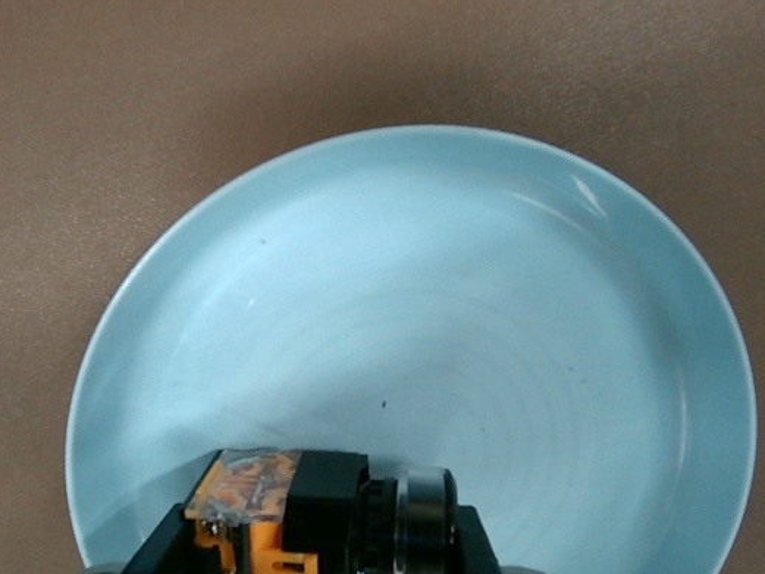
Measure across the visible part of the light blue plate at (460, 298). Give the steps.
True size ≈ 16.9 cm
Edges: (98, 329), (751, 389)
Apparent size = sqrt((751 - 98)^2 + (389 - 329)^2) = 656 px
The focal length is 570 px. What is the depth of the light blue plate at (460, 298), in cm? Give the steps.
Depth = focal length * true size / apparent size = 570 * 16.9 / 656 = 14.7 cm
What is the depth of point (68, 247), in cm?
15.0
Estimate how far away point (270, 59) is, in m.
0.143
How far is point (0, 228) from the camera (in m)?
0.148
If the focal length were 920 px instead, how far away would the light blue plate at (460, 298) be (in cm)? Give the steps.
Depth = focal length * true size / apparent size = 920 * 16.9 / 656 = 23.7 cm
